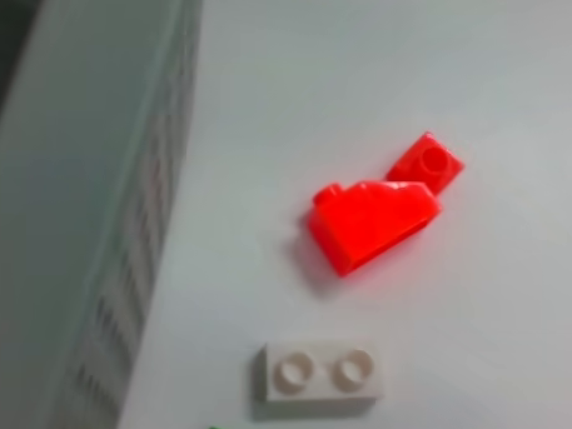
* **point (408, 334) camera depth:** 8.6 inches
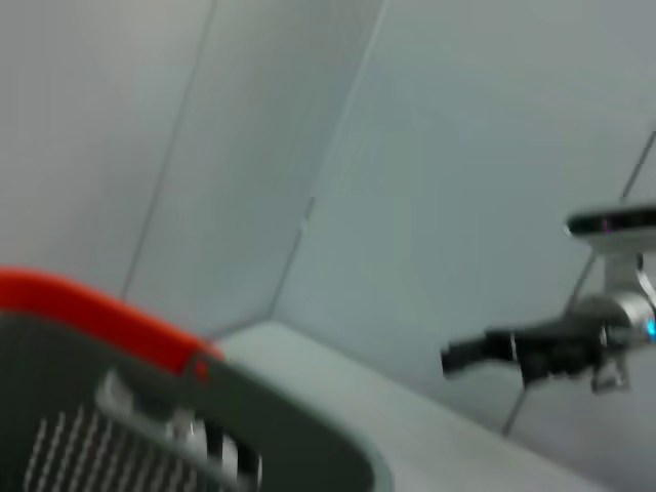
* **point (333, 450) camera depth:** 12.6 inches
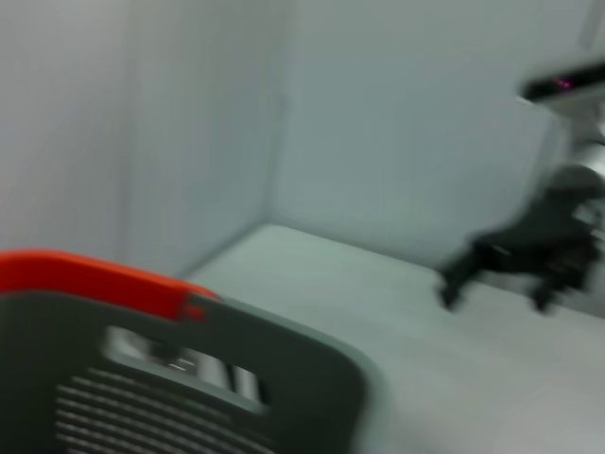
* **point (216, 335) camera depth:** 13.3 inches
